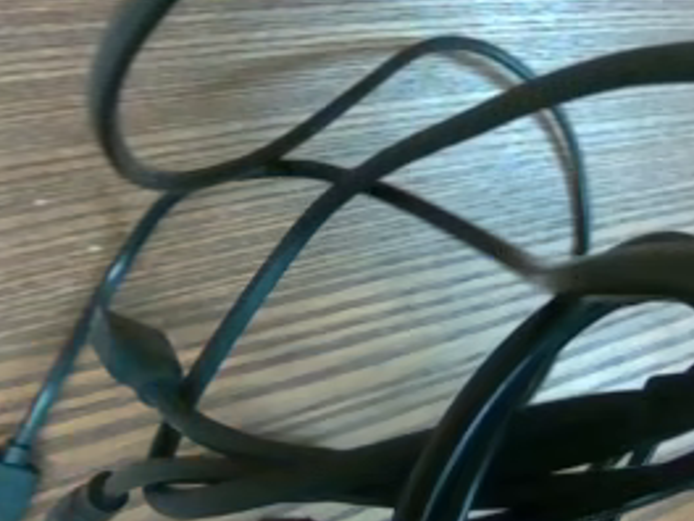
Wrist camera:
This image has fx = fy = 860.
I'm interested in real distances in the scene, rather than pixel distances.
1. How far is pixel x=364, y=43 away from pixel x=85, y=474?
Approximately 12.6 cm.
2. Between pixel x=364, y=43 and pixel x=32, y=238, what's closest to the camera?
The nearer one is pixel x=32, y=238.
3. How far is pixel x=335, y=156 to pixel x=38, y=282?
The distance is about 7.8 cm.
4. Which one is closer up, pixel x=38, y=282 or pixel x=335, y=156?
Pixel x=38, y=282 sits closer.
